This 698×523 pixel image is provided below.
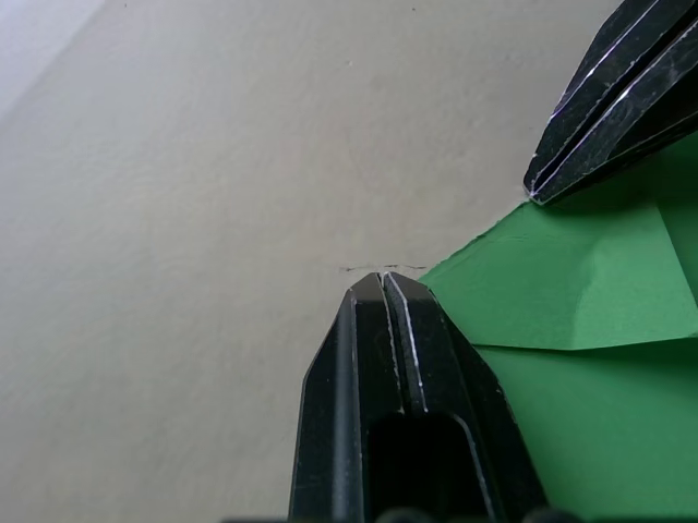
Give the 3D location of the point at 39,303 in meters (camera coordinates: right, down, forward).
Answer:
(-0.080, 0.011, 0.110)

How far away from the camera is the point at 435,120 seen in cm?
12.5

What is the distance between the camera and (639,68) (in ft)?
0.300

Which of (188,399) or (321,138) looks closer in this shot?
(188,399)

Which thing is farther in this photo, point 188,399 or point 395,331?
point 188,399

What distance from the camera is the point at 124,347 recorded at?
0.329 ft

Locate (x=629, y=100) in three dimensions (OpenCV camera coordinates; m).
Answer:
(0.061, -0.035, 0.092)

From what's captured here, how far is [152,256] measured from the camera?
114 mm

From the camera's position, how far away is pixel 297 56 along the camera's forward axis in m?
0.144

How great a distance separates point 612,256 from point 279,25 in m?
0.130

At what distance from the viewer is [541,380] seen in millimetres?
88

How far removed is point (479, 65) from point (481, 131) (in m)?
0.028

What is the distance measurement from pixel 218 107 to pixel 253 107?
11mm

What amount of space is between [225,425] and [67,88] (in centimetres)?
13.1

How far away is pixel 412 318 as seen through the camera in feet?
0.238

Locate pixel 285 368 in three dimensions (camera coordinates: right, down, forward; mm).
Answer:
(-14, 24, 94)

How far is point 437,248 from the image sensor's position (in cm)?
10.6

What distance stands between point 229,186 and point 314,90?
4.2 centimetres

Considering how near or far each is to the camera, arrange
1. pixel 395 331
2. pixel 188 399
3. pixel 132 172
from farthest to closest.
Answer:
1. pixel 132 172
2. pixel 188 399
3. pixel 395 331

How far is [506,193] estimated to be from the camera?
109mm

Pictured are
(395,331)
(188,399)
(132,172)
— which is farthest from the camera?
(132,172)

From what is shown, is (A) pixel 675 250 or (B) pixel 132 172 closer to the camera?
(A) pixel 675 250

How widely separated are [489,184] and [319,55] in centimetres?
7.4
